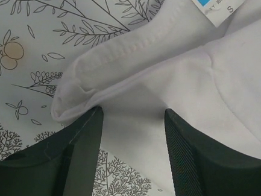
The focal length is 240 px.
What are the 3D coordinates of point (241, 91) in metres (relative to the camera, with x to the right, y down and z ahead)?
(0.078, -0.005, 0.164)

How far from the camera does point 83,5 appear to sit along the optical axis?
0.409 feet

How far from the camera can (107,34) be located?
0.440 feet

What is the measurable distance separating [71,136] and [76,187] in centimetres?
1.9

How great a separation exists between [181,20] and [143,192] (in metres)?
0.135

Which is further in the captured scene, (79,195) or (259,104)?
(259,104)

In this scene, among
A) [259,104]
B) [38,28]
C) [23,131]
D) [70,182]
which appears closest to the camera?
[70,182]

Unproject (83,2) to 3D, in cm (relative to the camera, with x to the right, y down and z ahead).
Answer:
(-2.5, -5.1, 12.4)

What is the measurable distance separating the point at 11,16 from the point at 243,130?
17.2cm

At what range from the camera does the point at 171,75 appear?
5.78 inches

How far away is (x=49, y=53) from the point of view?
0.131 meters

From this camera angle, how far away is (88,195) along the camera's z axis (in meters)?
0.113

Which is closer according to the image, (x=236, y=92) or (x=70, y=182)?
(x=70, y=182)

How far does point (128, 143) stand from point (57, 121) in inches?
2.00

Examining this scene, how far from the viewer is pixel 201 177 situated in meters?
0.066

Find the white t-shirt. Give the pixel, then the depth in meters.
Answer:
[246,64], 0.157 meters

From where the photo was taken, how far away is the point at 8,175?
0.045 m

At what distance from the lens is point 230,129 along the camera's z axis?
0.176m
